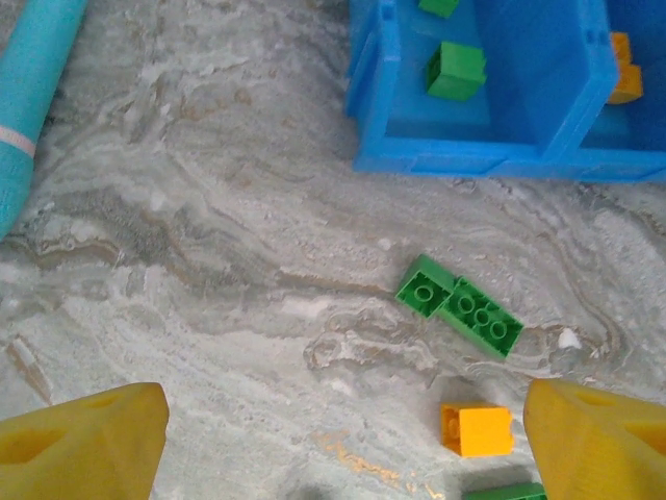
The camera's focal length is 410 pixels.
> If you measured from the camera, would the surface at 592,193 or the teal cylinder at 36,94 be closer?
the teal cylinder at 36,94
> If you measured from the camera, would the surface at 111,427 or the surface at 424,474 be closer?
the surface at 111,427
> If you measured from the camera, would the surface at 83,298 or the surface at 392,260 be closer?
the surface at 83,298
> If I'm looking through this camera, how far away is the surface at 310,238 in mm?
321 millimetres
> Measure the straight-line distance from the surface at 83,298 to the teal cylinder at 36,94. I need it in mm.
143 millimetres
> I want to know how far the surface at 424,474 is from the surface at 408,149. I need it in mm.
238 millimetres
> Depth to the surface at 408,149, please. I need it in mm.
290 millimetres
